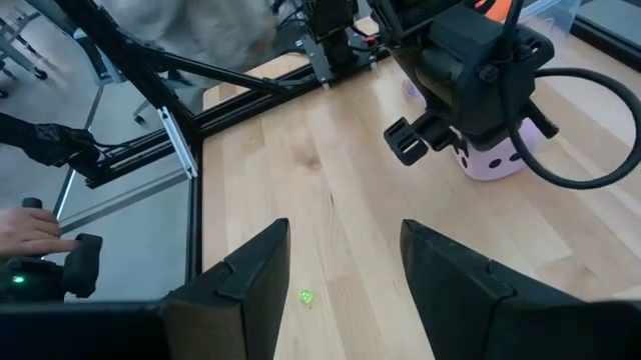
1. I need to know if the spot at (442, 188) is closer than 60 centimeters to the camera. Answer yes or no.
Yes
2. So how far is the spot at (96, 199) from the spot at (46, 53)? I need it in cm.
Around 382.9 centimeters
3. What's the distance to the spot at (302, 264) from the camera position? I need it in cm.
Around 46.1 centimeters
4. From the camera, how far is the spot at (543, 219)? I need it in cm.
Around 38.8 centimeters
